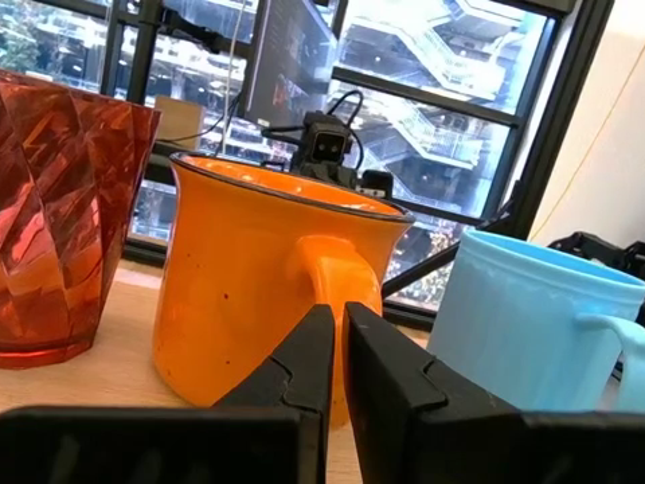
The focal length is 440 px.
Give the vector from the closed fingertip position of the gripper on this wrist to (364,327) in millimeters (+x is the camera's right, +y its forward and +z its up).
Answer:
(4, -23, 3)

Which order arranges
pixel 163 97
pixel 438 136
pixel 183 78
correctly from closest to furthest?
1. pixel 163 97
2. pixel 183 78
3. pixel 438 136

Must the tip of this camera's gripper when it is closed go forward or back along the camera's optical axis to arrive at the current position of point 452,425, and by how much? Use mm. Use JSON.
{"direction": "back", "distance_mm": 63}

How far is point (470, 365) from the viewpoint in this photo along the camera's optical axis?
210 millimetres

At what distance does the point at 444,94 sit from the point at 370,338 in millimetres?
3546

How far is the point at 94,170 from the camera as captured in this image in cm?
16.0

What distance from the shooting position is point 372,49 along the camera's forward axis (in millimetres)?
3229

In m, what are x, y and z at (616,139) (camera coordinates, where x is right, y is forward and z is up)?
(1.943, 2.980, 0.681)

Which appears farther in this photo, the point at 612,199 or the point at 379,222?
the point at 612,199

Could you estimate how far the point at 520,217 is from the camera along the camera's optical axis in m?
0.695

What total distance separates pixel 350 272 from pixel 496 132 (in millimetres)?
3647

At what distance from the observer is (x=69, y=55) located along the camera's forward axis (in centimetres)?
311.2

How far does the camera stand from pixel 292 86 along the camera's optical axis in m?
1.189

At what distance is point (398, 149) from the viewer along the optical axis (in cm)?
341.1

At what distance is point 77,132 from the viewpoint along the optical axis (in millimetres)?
150

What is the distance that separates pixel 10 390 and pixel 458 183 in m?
3.565

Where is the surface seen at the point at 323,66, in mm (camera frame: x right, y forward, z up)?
(0, 1406, 564)

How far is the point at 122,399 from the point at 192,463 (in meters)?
0.154

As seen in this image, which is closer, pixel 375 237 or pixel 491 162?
pixel 375 237

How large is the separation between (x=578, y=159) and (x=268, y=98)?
2.687 metres

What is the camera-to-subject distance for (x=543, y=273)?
18.8cm

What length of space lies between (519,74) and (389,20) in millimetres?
1045

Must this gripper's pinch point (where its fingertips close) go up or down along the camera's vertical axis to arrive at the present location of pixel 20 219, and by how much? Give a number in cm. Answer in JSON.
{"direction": "up", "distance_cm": 2.8}

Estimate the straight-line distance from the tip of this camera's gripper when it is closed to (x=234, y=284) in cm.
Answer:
5.8

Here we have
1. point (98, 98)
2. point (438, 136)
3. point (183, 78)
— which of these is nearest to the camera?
point (98, 98)

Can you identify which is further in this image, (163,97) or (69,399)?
(163,97)

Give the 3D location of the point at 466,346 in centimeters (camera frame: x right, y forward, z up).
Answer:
(6.9, 21.3, -5.0)
